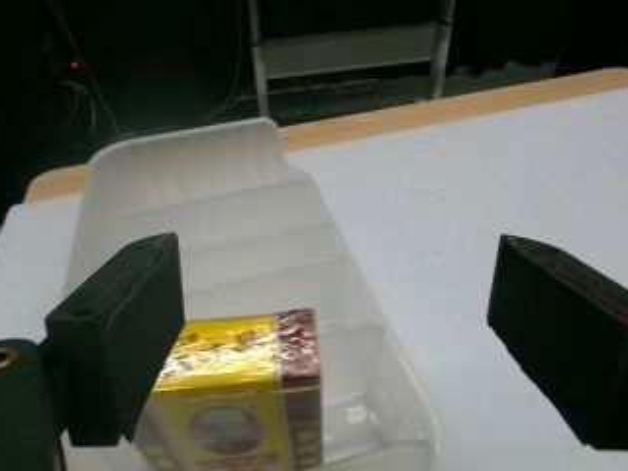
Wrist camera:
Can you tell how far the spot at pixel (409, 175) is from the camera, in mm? 399mm
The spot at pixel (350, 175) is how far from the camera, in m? 0.402m
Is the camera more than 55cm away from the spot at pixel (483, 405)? Nope
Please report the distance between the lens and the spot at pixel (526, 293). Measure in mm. 88mm
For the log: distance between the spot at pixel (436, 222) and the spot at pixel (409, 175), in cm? 6.9cm
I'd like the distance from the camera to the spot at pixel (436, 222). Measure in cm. 34.8cm
